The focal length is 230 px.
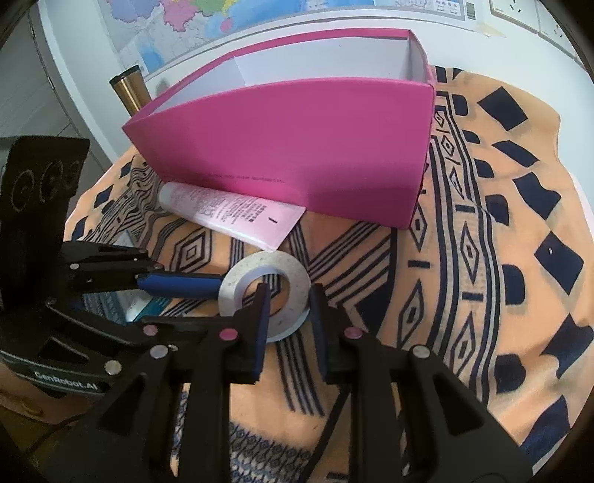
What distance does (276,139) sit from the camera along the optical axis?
13.2 cm

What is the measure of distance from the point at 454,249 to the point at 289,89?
0.144m

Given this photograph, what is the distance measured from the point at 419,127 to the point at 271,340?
0.137 m

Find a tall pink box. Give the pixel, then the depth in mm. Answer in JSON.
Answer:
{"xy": [297, 149], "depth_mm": 132}

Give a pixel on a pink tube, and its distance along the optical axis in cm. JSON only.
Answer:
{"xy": [230, 210], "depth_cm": 17.0}

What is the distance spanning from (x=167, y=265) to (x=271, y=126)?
0.150 m

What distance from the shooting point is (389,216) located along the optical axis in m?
0.147

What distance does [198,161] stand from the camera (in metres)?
0.186

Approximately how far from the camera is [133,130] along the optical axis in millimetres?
183

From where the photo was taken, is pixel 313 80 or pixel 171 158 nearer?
pixel 313 80

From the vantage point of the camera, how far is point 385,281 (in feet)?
0.431

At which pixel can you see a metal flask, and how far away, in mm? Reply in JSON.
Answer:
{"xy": [130, 89], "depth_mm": 363}

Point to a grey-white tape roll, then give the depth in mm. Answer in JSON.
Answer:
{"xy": [297, 275], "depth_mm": 134}

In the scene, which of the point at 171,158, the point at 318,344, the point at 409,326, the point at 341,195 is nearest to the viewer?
the point at 318,344

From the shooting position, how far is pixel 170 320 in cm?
9.3

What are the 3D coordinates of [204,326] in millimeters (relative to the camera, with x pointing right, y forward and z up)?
(-41, 100, -45)

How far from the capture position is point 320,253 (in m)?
0.157

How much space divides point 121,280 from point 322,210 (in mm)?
155

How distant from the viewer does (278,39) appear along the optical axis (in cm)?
25.3

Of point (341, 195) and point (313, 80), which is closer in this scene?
point (313, 80)

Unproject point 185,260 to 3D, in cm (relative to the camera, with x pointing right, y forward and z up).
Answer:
(-9.0, 18.6, -2.4)
